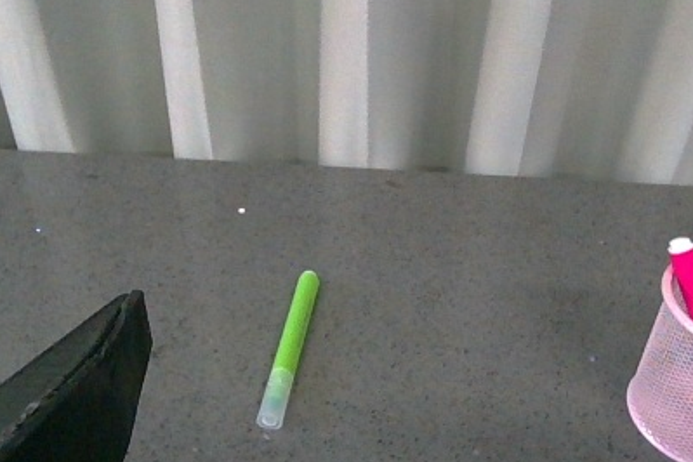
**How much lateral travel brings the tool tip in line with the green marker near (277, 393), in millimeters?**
59 millimeters to the left

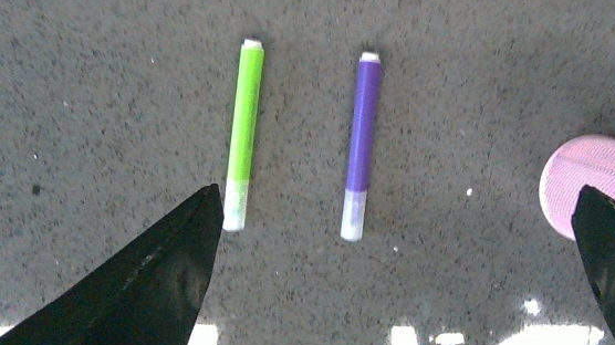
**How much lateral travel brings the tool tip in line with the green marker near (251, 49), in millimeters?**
77 millimeters to the left

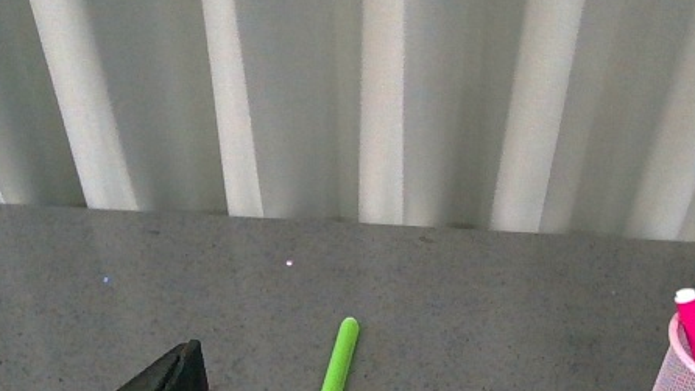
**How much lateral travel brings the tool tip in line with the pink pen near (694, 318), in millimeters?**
162 millimeters to the right

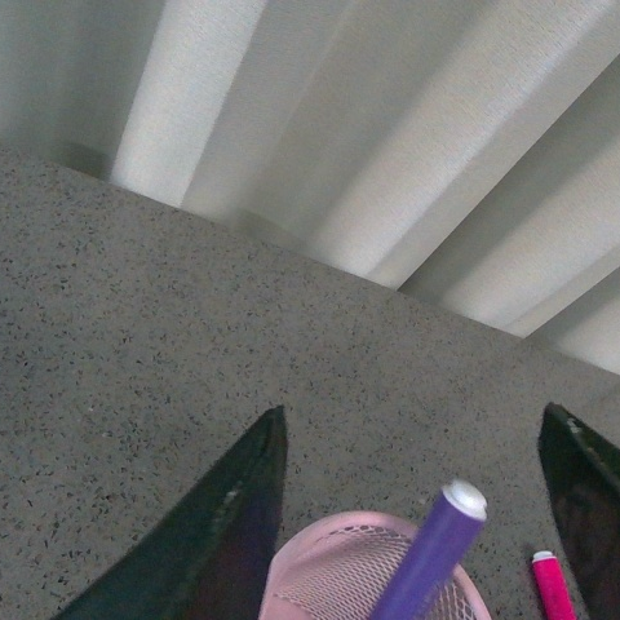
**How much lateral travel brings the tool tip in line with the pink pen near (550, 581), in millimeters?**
110 millimeters to the right

